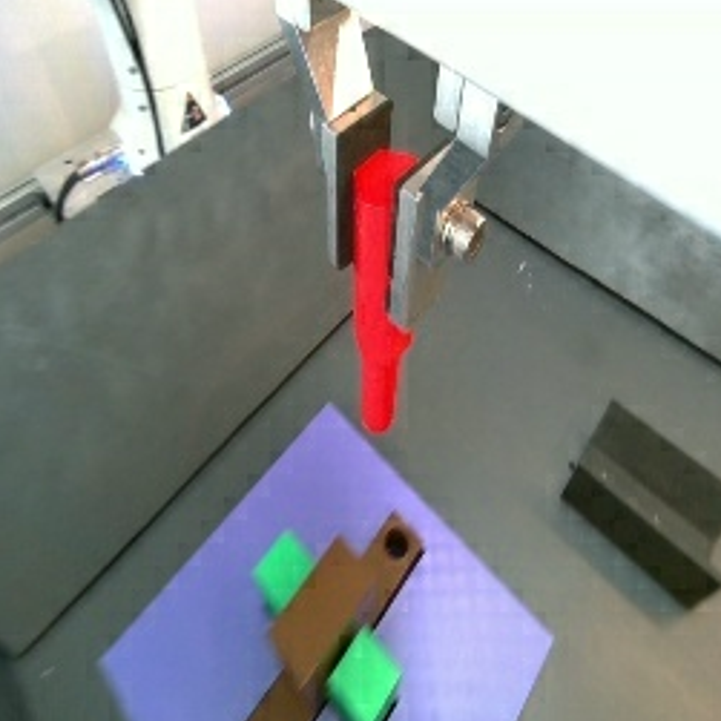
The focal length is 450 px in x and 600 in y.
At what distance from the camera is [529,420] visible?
475mm

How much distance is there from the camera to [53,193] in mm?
645

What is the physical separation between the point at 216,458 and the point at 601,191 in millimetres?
516

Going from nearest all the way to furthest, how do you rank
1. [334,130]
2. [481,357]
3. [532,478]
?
[334,130] < [532,478] < [481,357]

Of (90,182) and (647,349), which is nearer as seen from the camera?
(647,349)

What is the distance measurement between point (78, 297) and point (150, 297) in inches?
2.29

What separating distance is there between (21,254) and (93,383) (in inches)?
3.71

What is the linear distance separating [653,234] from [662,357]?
0.112m

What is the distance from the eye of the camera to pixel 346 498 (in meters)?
0.373

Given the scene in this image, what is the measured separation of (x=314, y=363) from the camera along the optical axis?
51.2cm

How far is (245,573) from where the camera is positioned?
342 millimetres

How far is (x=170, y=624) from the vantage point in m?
0.323

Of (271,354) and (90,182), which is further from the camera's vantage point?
(90,182)

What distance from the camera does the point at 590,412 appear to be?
0.481 meters

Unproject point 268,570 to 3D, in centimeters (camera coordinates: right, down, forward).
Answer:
(-5.9, 10.2, 28.9)

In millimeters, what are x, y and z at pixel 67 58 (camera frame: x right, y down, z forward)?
(-453, -350, 682)

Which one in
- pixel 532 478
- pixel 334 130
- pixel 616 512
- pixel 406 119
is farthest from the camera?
pixel 406 119

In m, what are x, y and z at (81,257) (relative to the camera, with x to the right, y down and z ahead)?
(-0.239, -0.067, 0.379)

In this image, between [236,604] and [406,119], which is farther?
[406,119]

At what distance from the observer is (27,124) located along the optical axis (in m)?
0.673

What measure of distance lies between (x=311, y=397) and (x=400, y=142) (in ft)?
0.928

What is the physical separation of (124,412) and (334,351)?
22.2 cm

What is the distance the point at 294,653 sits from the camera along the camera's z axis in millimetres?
243
